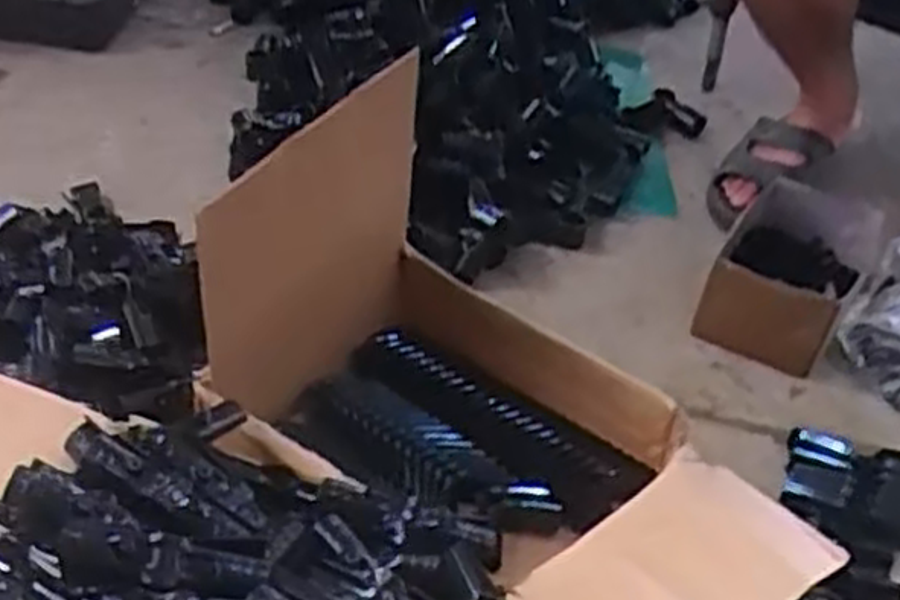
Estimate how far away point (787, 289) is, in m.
1.17
